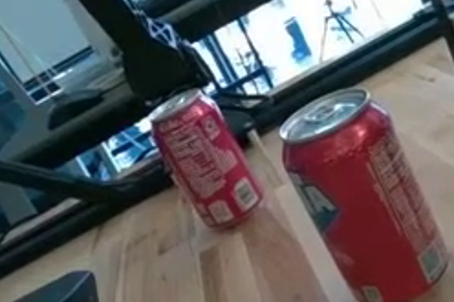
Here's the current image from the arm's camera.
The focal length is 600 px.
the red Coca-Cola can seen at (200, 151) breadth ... 0.063 m.
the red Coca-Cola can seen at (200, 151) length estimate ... 0.128 m.
